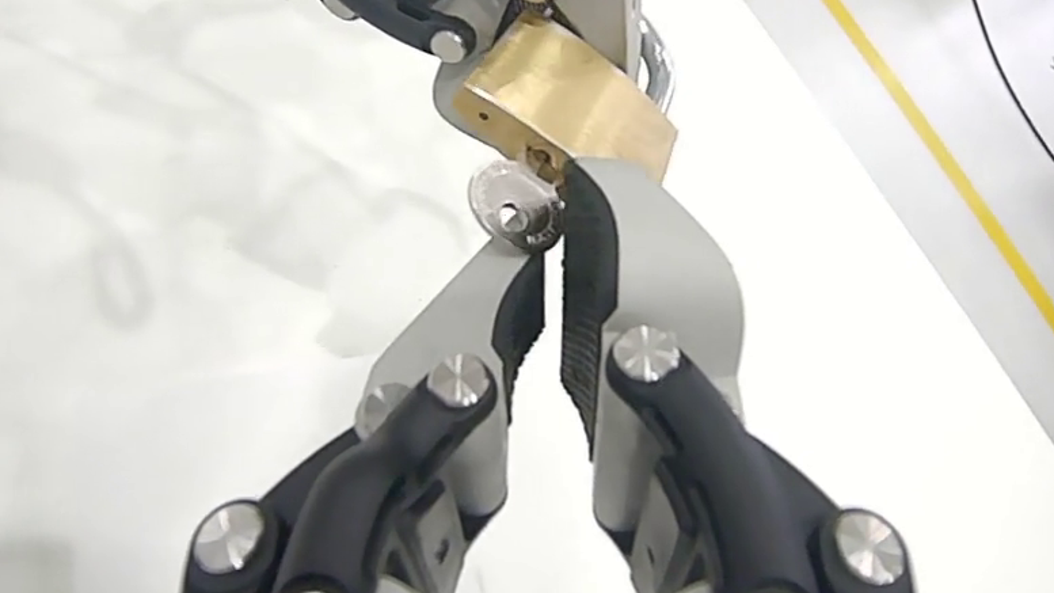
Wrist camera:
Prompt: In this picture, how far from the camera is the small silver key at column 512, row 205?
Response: About 0.11 metres.

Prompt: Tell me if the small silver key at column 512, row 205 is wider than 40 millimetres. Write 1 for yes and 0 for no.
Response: 0

